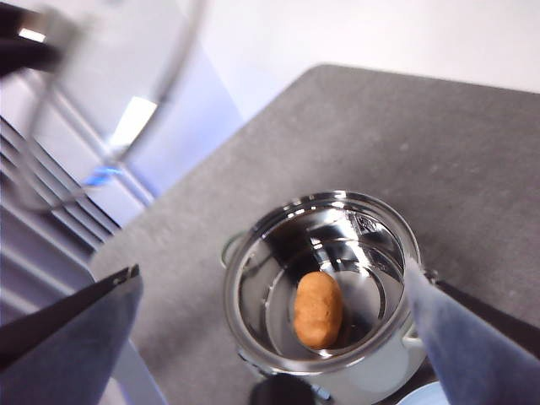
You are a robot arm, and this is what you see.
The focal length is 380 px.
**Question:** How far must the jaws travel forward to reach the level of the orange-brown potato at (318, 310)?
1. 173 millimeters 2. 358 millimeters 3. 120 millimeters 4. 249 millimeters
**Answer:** 4

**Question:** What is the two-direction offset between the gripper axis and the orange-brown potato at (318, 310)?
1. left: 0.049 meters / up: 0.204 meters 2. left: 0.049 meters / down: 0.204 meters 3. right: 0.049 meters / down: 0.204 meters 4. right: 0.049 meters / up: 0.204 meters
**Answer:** 3

